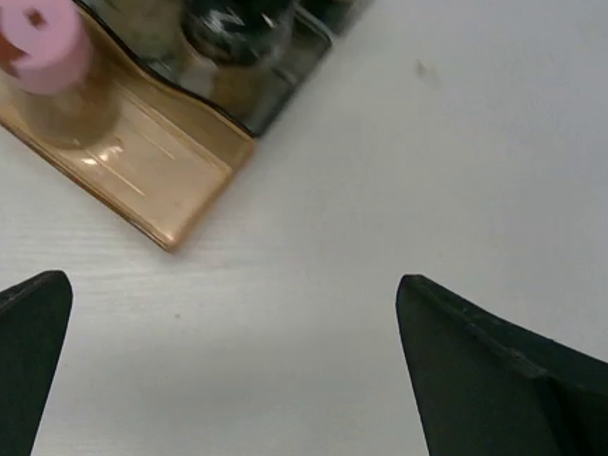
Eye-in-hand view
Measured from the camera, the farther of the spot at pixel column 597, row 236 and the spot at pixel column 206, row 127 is the spot at pixel column 597, row 236.
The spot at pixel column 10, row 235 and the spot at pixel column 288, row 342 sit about 192 mm from each other.
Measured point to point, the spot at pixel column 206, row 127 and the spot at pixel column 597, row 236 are 300 mm apart.
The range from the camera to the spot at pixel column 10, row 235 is 334 mm.
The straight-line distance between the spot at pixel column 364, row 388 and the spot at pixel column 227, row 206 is 152 mm.
